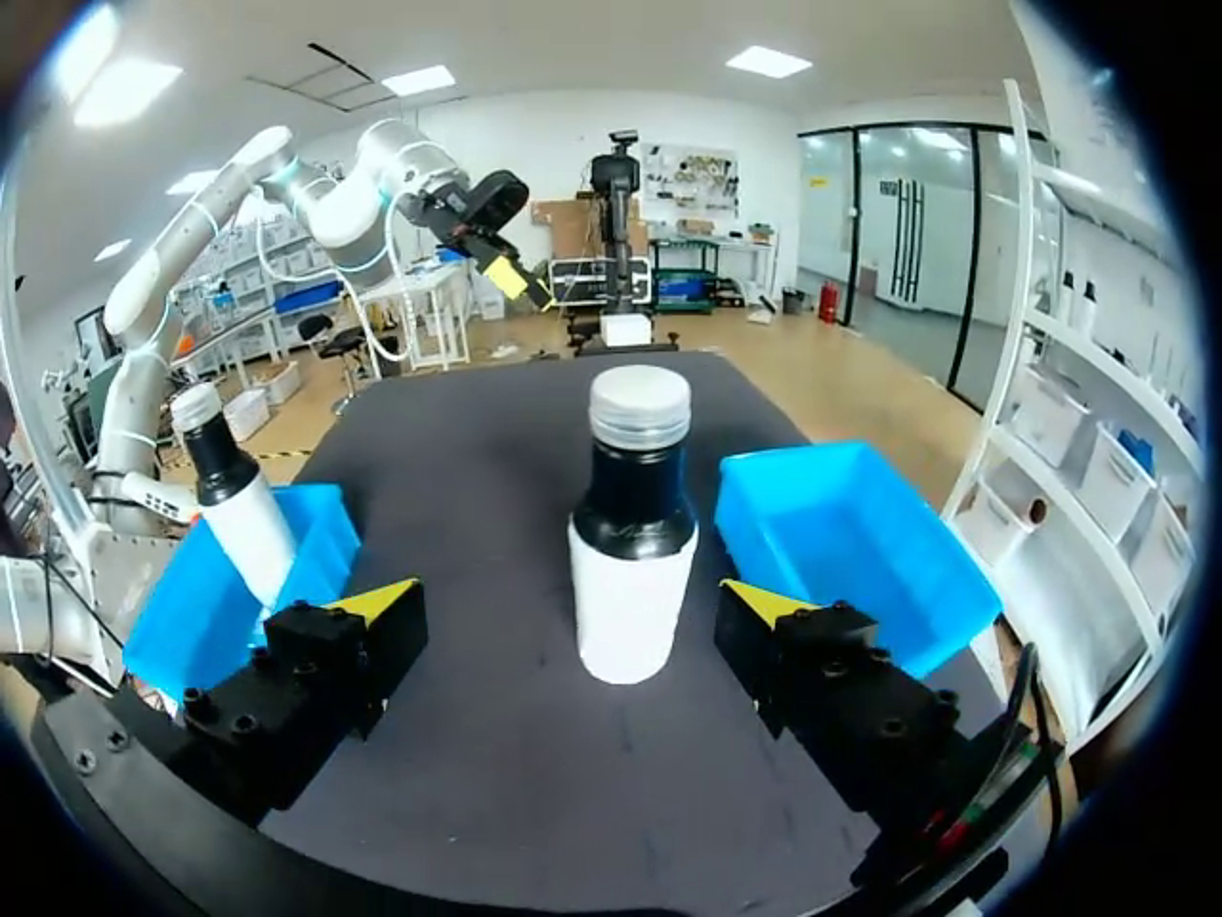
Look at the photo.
> From the camera, how far is the cap at [638, 402]? [metres]
0.147 metres.
> How wide is the cap at [638, 402] from the gripper's point of view? [metres]
0.038 metres.
> Wider than 0.1 metres? I mean the bottle at [634, 533].
Nope.
> How far from the camera would you say the bottle at [634, 533] is? [metres]
0.168 metres.
